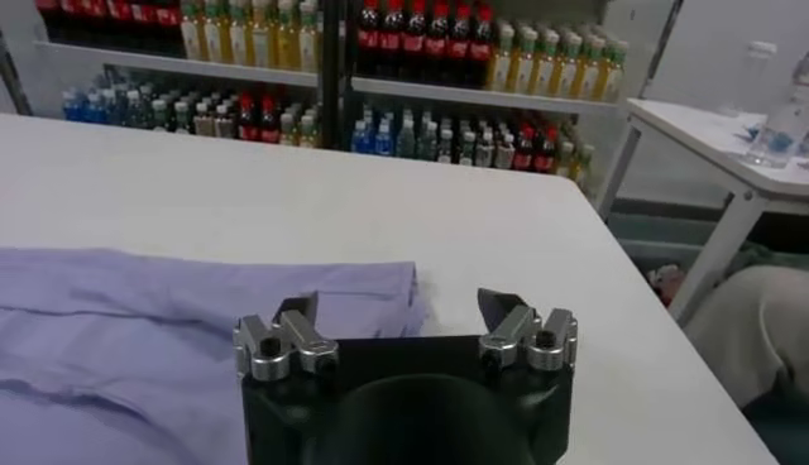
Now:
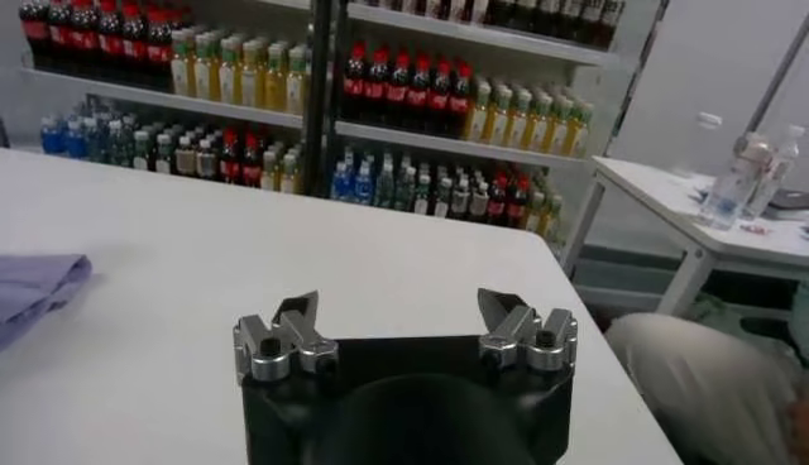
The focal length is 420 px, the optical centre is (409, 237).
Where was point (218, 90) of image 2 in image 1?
[230, 51]
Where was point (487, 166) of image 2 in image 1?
[512, 117]
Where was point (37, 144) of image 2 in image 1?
[61, 119]
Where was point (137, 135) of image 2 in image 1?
[155, 105]
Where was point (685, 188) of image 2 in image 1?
[732, 128]
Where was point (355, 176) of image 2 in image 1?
[375, 134]
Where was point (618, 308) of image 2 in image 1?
[654, 261]
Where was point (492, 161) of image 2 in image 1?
[517, 110]
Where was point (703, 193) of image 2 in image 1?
[753, 131]
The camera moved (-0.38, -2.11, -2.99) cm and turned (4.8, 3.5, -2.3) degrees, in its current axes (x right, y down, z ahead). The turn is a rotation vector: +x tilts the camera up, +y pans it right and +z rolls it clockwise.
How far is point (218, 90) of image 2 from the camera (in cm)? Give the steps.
In image 1: (230, 51)
Lens distortion: small
Without the rotation = (230, 51) rotated by (-4.8, -3.5, 2.3) degrees = (213, 80)
Disparity in y = 80 - 90 = -10 px
Pixels from centre = 80 - 237 = -157 px
Depth = (focal length × move down - pixels from centre × move ahead) / disparity = (420 × (-2.11) - (-157) × (-2.99)) / (-10) = (-886.2 - 469.43) / (-10) = -1355.63 / (-10) = 135.6 cm
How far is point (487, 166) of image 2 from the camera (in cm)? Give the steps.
In image 1: (512, 117)
Lens distortion: small
Without the rotation = (512, 117) rotated by (-4.8, -3.5, 2.3) degrees = (487, 159)
Disparity in y = 159 - 166 = -7 px, too small to triangulate
Depth ≈ 169.2 cm
